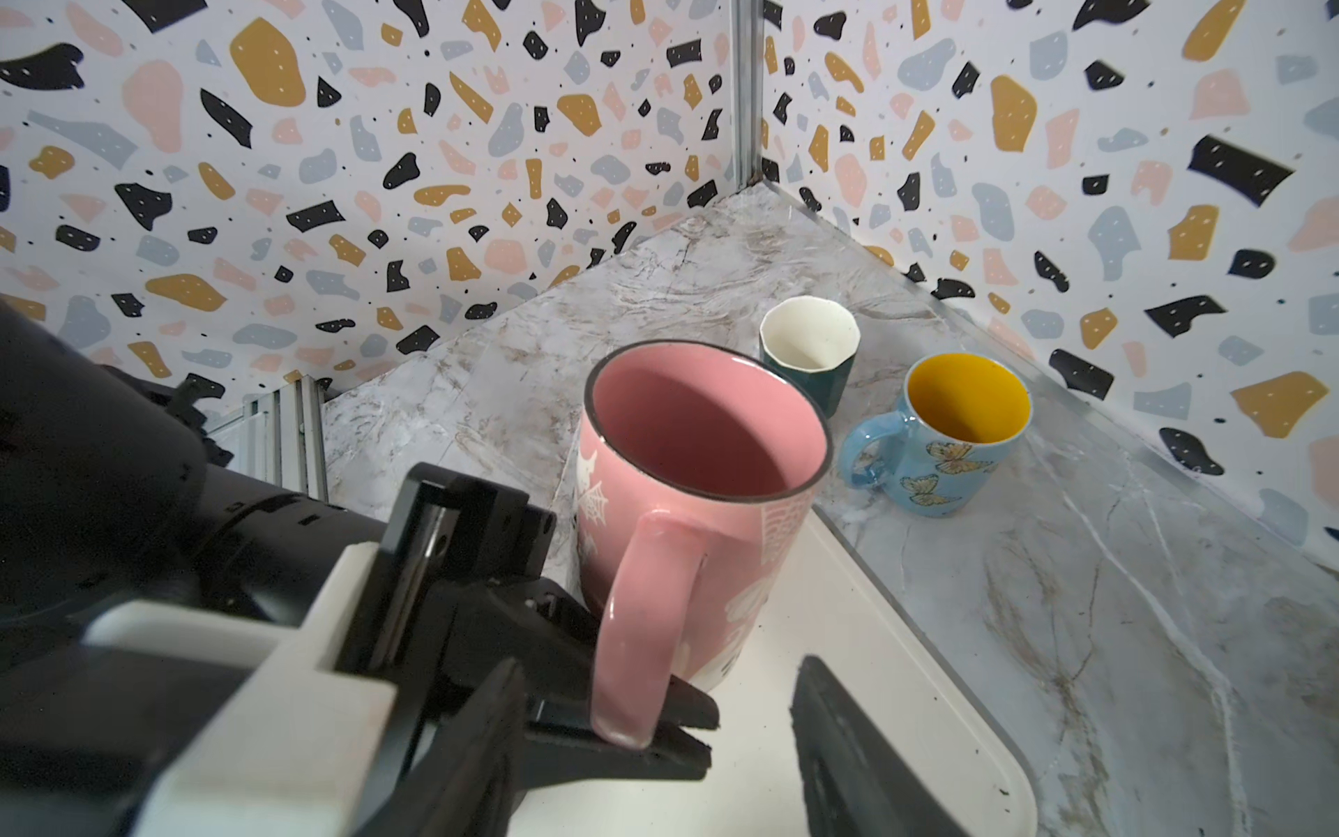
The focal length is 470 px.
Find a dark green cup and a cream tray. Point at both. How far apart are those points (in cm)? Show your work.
Dark green cup: pixel (807, 347), depth ≈ 45.8 cm
Cream tray: pixel (869, 623), depth ≈ 37.6 cm
Difference across the image ≈ 21.8 cm
Depth difference = 45.8 - 37.6 = 8.2 cm
Straight-line distance = sqrt(difference across the image^2 + depth difference^2) = sqrt(21.8^2 + 8.2^2) = 23.3 cm
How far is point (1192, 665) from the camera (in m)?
0.334
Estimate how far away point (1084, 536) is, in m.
0.391
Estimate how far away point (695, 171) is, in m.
0.750
